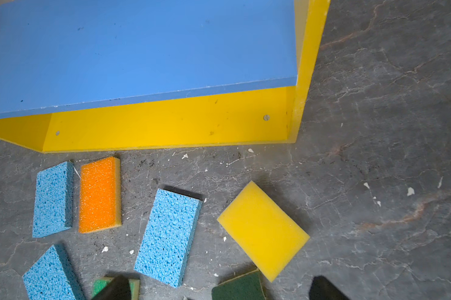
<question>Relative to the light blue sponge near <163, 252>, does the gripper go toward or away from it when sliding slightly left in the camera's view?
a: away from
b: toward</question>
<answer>b</answer>
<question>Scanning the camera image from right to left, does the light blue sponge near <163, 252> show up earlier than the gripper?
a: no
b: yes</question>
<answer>a</answer>
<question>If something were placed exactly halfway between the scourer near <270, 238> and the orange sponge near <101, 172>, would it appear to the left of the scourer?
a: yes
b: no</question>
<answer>a</answer>
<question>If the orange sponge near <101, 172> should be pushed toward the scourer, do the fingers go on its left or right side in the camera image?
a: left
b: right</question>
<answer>a</answer>
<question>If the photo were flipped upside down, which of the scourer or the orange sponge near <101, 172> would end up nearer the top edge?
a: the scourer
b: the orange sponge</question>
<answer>a</answer>
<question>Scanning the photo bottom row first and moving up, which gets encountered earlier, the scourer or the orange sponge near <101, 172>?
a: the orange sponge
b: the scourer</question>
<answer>b</answer>
